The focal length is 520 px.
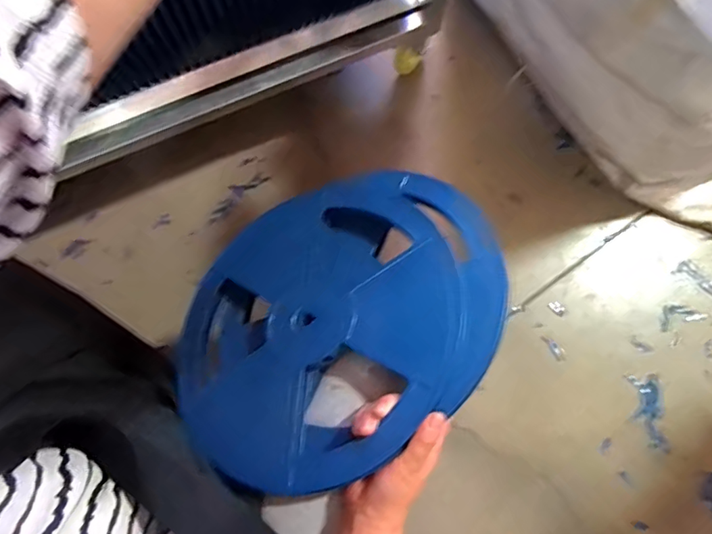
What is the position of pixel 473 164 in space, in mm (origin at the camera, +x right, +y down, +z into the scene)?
(241, -209, 1047)

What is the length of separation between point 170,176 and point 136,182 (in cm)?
6.1

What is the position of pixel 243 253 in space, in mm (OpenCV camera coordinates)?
(-132, -16, 629)

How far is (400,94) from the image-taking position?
1.054 metres

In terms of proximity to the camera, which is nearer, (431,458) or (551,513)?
(431,458)

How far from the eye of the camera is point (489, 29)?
1023 mm

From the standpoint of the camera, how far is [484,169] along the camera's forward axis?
1.043 metres

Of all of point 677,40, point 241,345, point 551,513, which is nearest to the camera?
point 241,345

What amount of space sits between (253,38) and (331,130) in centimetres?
25.5

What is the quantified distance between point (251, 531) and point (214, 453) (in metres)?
0.181

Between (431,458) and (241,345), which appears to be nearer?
(431,458)

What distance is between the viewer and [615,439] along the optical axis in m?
0.900

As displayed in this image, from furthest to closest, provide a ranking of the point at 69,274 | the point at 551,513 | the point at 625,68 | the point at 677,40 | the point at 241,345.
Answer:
1. the point at 69,274
2. the point at 551,513
3. the point at 625,68
4. the point at 677,40
5. the point at 241,345

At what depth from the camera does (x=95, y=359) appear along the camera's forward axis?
0.597 metres

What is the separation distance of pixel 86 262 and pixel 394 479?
0.787m

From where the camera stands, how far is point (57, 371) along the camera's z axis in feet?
1.860

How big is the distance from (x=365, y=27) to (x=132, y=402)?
2.286ft

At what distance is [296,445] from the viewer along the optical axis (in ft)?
1.624

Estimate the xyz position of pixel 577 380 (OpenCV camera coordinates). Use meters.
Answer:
(0.410, 0.210, 0.933)

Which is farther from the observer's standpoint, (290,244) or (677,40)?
(677,40)

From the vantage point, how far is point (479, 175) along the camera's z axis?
104.4cm

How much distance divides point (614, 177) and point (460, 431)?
572 millimetres

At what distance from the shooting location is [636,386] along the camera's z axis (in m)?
0.921
